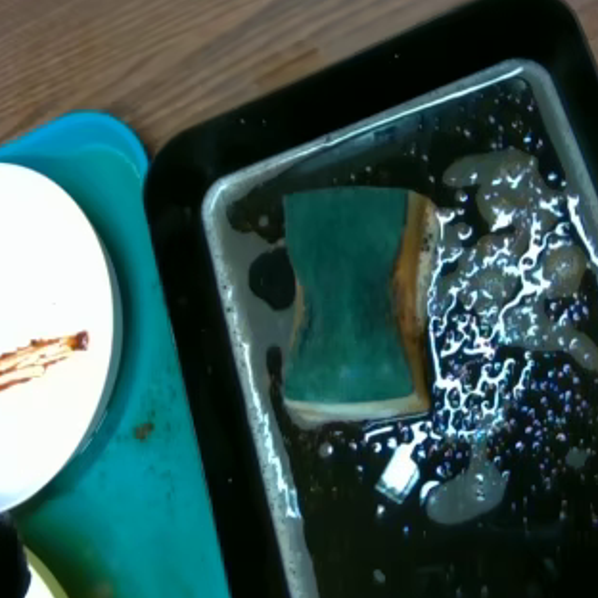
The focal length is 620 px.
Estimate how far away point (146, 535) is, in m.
0.30
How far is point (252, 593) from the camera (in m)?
0.25
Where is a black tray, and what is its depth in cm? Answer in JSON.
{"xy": [518, 23], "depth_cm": 24.0}
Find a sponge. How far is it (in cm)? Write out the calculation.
Location: (359, 229)
Opposite edges: (360, 188), (360, 418)
Apparent size = 418 - 188 = 230 px
True size: about 9.2 cm
Depth = focal length * true size / apparent size = 620 * 9.2 / 230 = 24.8 cm
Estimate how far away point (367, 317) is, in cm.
24.4
